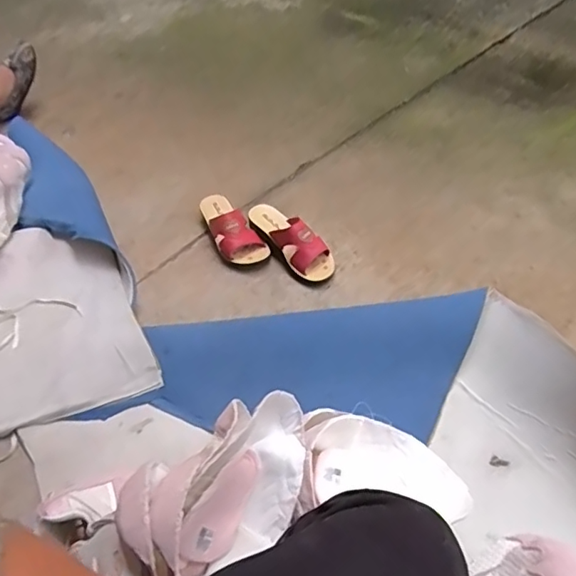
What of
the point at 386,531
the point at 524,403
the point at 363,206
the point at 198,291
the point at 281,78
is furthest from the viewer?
the point at 281,78

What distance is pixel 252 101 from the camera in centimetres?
144.7

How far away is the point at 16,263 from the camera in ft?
3.577

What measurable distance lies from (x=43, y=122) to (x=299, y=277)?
914 millimetres

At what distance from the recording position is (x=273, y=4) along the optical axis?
1.838 m

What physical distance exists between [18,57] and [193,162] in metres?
0.580

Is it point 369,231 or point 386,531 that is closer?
point 386,531

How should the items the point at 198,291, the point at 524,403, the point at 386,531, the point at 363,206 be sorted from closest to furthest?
1. the point at 386,531
2. the point at 524,403
3. the point at 198,291
4. the point at 363,206

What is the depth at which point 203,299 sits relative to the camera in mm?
1015

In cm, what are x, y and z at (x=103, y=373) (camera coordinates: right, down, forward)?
(-31.0, 14.4, 89.4)

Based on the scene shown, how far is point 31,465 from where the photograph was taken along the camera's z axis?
83.5cm

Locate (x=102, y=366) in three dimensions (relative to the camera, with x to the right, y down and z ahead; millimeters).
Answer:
(-314, 133, 898)

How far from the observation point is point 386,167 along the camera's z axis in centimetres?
123.8

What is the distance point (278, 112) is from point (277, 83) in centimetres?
17.1

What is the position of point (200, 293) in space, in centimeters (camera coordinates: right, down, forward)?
(-16.9, 1.0, 102.6)

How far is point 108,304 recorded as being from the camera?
37.80 inches

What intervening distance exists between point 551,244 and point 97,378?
89.9 centimetres

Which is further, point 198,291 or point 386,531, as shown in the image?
point 198,291

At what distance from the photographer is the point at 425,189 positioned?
117.7 centimetres

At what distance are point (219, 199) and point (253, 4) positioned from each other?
1037mm

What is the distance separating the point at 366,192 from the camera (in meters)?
1.191

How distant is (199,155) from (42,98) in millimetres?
599

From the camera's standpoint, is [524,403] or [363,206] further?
[363,206]
